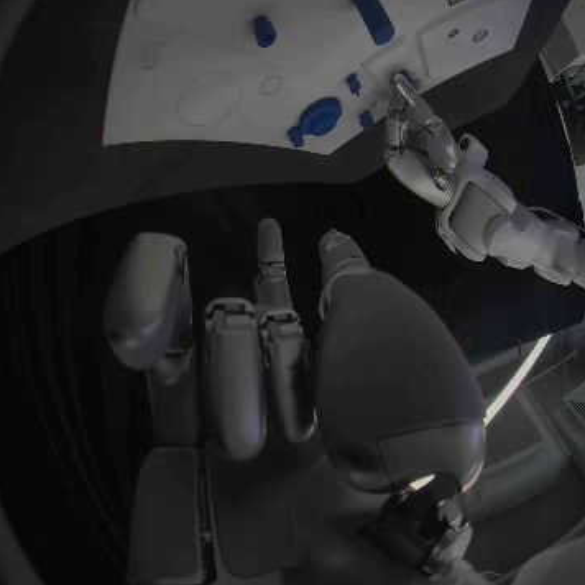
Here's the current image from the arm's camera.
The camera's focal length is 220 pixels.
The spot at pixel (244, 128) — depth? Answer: 23.3 centimeters
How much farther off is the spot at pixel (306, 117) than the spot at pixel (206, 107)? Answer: 6.9 centimeters
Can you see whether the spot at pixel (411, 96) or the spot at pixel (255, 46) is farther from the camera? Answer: The spot at pixel (411, 96)
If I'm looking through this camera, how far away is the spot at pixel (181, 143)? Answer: 20.7 centimeters
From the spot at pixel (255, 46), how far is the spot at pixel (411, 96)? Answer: 19.4 centimeters
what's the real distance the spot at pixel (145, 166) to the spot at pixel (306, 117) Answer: 19.9 centimeters
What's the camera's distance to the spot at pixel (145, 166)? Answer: 20.7 centimeters
